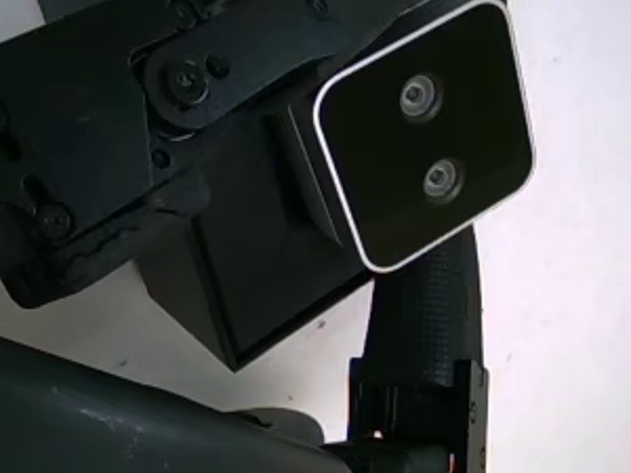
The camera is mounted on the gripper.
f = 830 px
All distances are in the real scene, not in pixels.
The Euclidean distance from the spot at x=596, y=104 to the spot at x=535, y=305 measures 85 mm.
In this photo, of the spot at x=533, y=272 and the spot at x=291, y=276, the more distant one is the spot at x=533, y=272.
The distance from the camera to the spot at x=596, y=104 is 297 mm.
